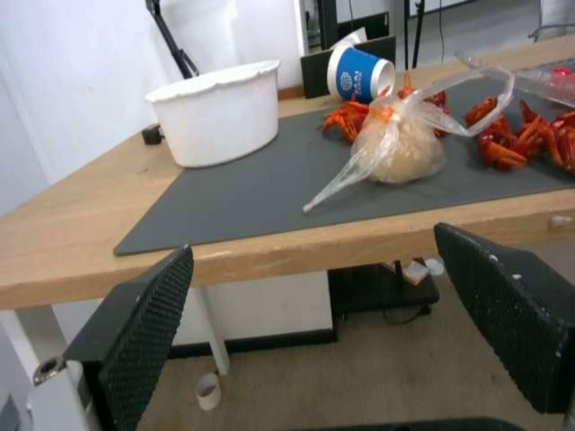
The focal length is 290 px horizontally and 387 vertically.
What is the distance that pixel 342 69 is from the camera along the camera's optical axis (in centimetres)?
57.6

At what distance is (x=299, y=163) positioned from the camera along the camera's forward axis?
0.39 meters

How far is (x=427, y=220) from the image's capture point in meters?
0.24

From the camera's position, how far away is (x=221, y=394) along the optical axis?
42.76 inches

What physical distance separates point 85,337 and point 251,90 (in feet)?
1.27

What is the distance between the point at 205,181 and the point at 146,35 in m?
0.59

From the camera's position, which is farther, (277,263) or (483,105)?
(483,105)

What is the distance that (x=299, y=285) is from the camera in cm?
108.0

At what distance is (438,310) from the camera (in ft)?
3.92

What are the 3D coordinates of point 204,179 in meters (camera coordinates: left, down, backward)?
(0.118, -0.043, -0.416)

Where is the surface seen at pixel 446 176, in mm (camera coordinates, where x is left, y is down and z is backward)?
(-158, -32, -287)

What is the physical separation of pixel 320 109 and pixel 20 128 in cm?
95.5

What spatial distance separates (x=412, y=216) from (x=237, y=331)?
1045mm

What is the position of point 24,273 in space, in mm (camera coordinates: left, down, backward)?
(281, 44, -308)

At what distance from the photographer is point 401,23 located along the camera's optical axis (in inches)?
96.77

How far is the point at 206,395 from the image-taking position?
106.7 cm

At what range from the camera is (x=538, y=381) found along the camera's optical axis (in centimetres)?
7.1

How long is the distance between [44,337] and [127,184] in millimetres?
200

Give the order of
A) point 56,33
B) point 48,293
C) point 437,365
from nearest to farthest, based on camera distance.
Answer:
point 48,293 < point 56,33 < point 437,365

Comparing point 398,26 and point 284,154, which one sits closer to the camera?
point 284,154

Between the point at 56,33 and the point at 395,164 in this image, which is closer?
the point at 395,164

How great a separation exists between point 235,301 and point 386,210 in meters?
0.95

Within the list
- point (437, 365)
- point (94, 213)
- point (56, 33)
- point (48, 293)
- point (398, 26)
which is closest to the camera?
point (48, 293)
